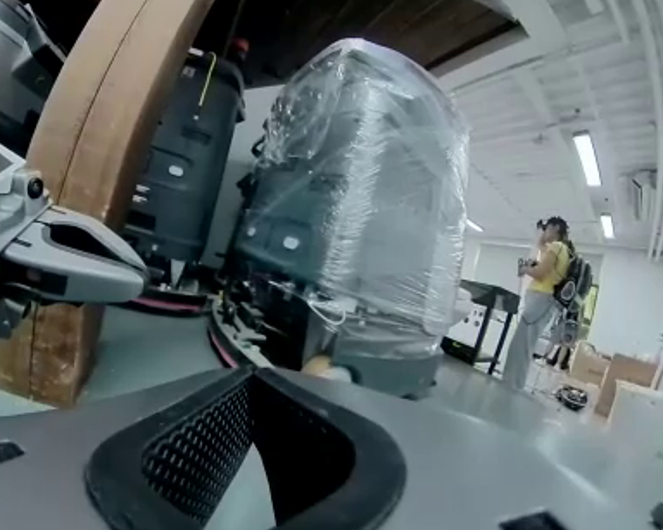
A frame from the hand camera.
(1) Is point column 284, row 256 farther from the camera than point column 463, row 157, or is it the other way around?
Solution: Point column 463, row 157
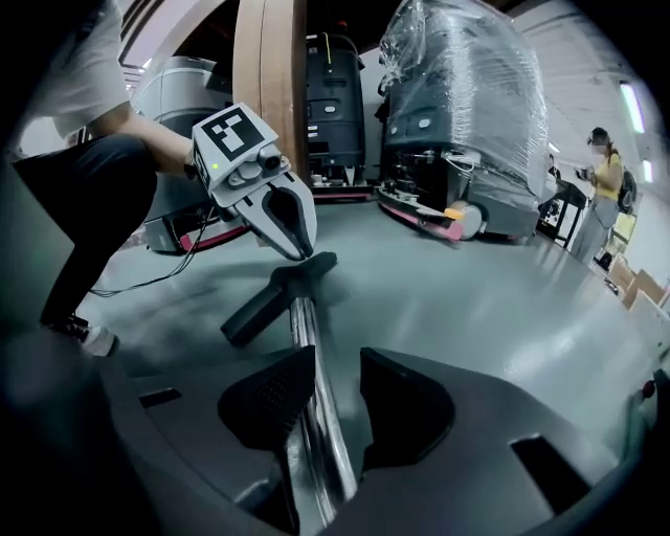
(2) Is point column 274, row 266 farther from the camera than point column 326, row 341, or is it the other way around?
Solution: Point column 274, row 266
